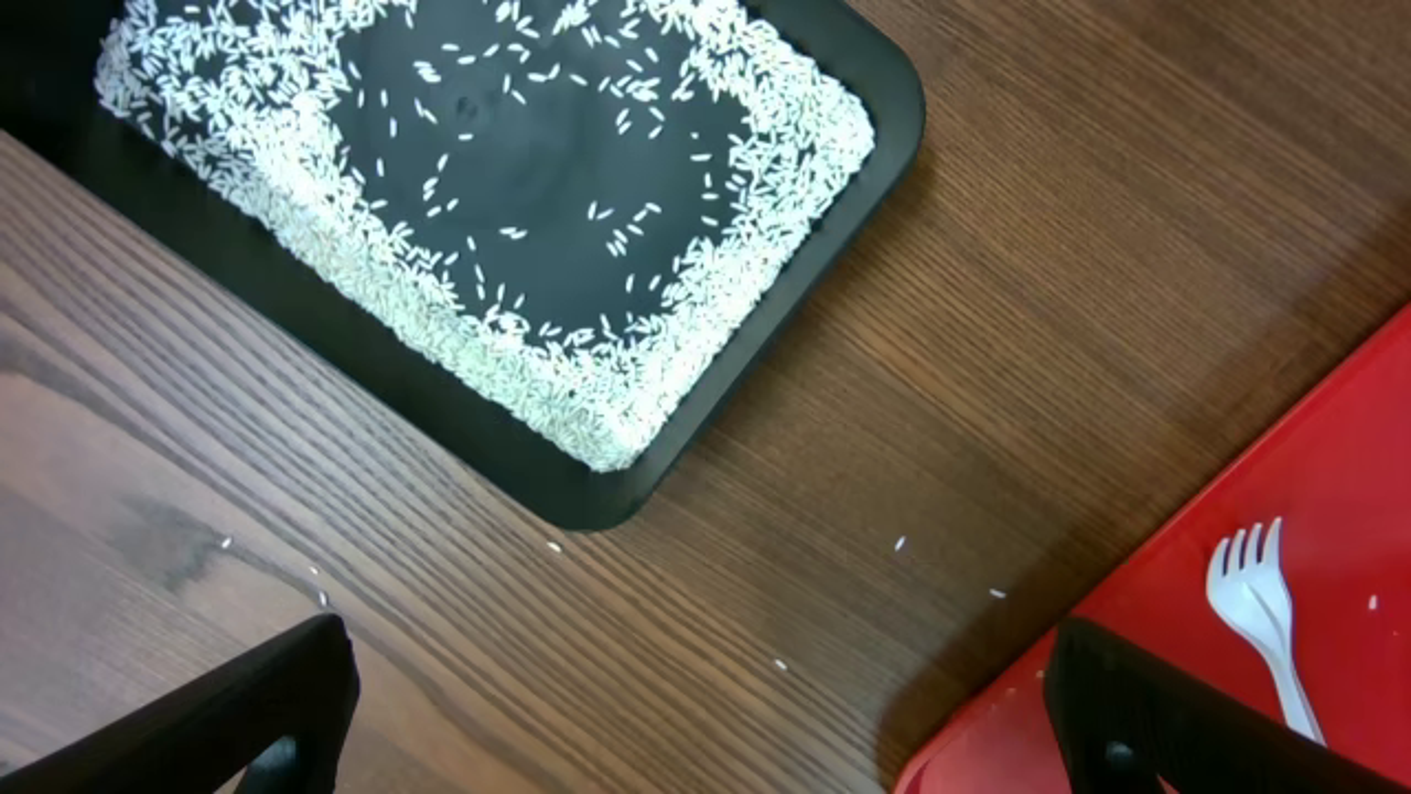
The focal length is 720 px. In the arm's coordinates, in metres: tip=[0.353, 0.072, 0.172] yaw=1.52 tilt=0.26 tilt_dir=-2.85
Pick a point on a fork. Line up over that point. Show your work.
Fork: at (1246, 592)
Going straight down, the gripper lands at: (747, 388)
Gap right in the image: about 0.190 m
Gap up in the image: about -0.072 m
Image right, in the arm's axes = (cos(yaw), sin(yaw)) = (cos(1.52), sin(1.52)) = (0.051, 0.999)
Image up, in the arm's axes = (-sin(yaw), cos(yaw)) = (-0.999, 0.051)
Move = gap right * image right + gap up * image up = 0.190 * (0.051, 0.999) + (-0.072) * (-0.999, 0.051) = (0.082, 0.186) m
Goal = tip + move = (0.353, 0.072) + (0.082, 0.186) = (0.435, 0.258) m
Distance to move = sqrt(0.082^2 + 0.186^2) = 0.203 m
Already lined up (within 0.02 m)? 0.203 >= 0.02, so no
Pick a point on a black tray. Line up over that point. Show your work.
Black tray: at (56, 120)
Going straight down, the gripper lands at: (747, 388)
Gap right in the image: about -0.246 m
Gap up in the image: about 0.096 m
Image right, in the arm's axes = (cos(yaw), sin(yaw)) = (cos(1.52), sin(1.52)) = (0.051, 0.999)
Image up, in the arm's axes = (-sin(yaw), cos(yaw)) = (-0.999, 0.051)
Move = gap right * image right + gap up * image up = -0.246 * (0.051, 0.999) + 0.096 * (-0.999, 0.051) = (-0.108, -0.241) m
Goal = tip + move = (0.353, 0.072) + (-0.108, -0.241) = (0.245, -0.169) m
Distance to move = sqrt((-0.108)^2 + (-0.241)^2) = 0.264 m
Already lined up (within 0.02 m)? 0.264 >= 0.02, so no
